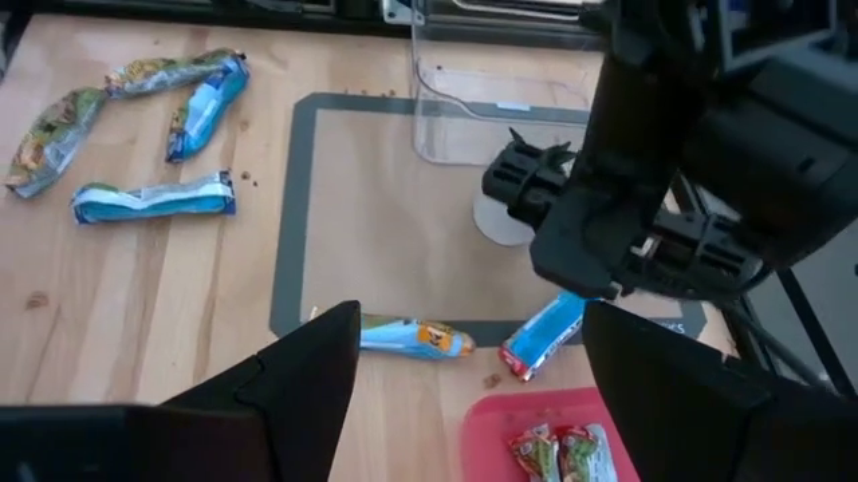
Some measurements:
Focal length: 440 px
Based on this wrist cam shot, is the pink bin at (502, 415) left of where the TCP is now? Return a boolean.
false
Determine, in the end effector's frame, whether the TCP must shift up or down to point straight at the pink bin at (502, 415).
down
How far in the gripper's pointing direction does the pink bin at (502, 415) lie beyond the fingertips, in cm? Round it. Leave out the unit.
19
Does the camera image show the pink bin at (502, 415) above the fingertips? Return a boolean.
false
